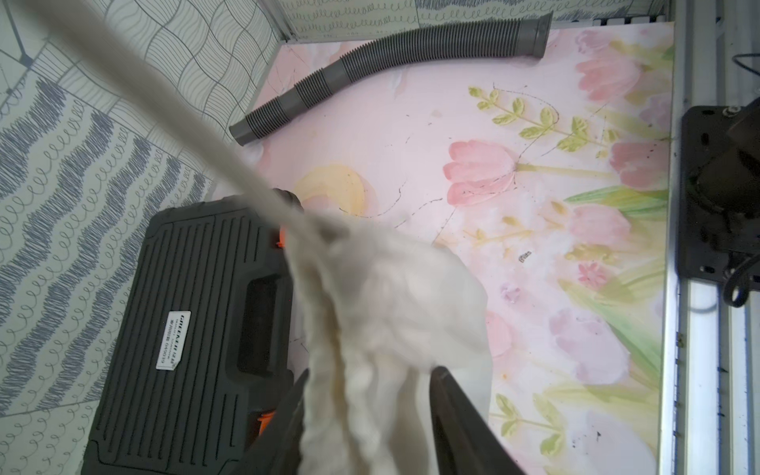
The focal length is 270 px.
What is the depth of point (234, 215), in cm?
40.0
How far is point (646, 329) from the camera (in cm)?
27.9
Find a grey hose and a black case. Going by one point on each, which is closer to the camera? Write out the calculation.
Grey hose: at (494, 38), depth ≈ 41.4 cm
Black case: at (175, 421), depth ≈ 32.5 cm
Depths: 32.5 < 41.4
Closer: black case
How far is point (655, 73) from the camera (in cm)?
35.6
